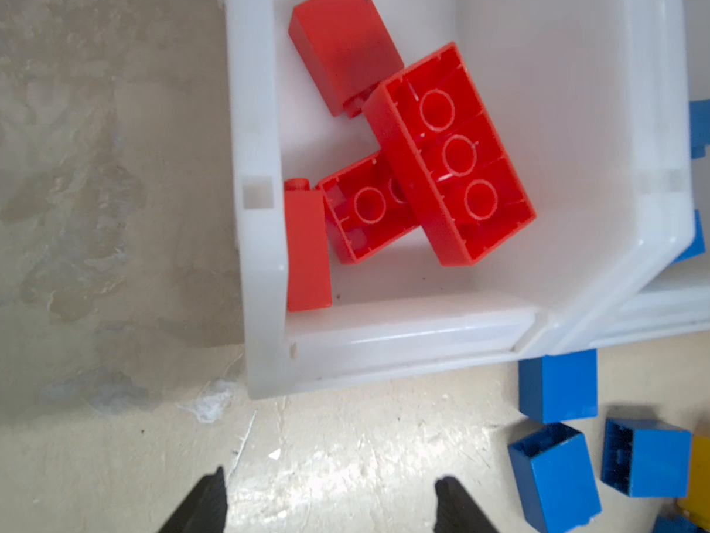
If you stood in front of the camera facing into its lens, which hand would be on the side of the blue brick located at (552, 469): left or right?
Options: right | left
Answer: left
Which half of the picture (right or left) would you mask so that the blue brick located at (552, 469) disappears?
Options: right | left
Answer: right
